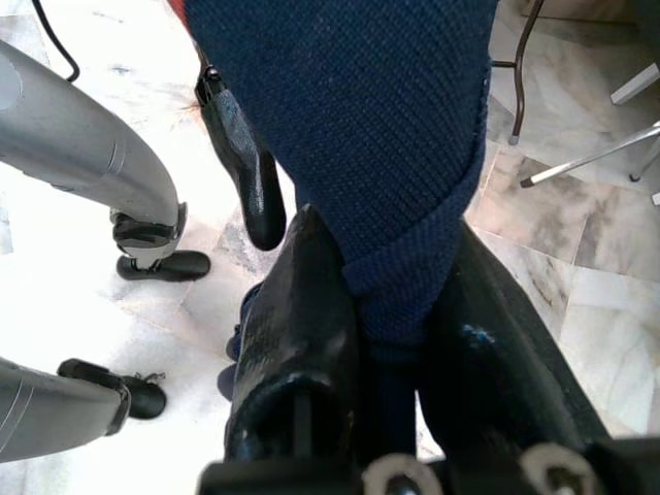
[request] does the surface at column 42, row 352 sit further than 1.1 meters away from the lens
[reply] No
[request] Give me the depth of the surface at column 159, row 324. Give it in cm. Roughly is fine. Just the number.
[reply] 83
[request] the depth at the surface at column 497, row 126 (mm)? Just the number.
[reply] 1180
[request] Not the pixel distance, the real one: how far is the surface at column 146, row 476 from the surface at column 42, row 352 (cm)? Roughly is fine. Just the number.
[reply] 30
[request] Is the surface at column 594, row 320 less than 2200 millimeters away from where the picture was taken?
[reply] Yes
